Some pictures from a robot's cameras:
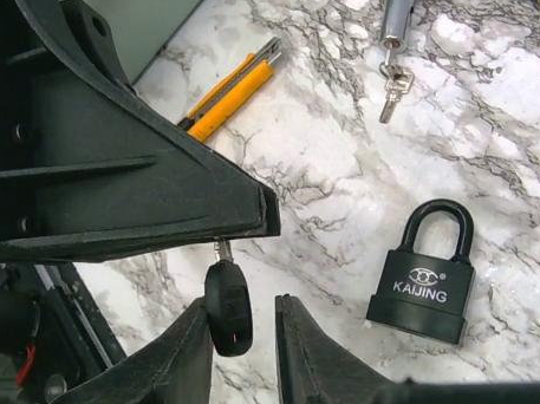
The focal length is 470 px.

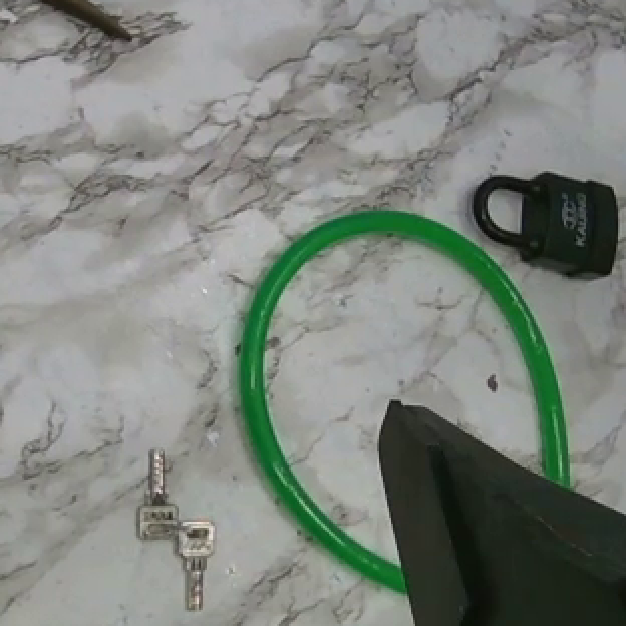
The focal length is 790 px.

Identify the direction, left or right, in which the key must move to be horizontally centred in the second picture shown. Right
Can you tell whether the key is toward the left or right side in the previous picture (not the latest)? Right
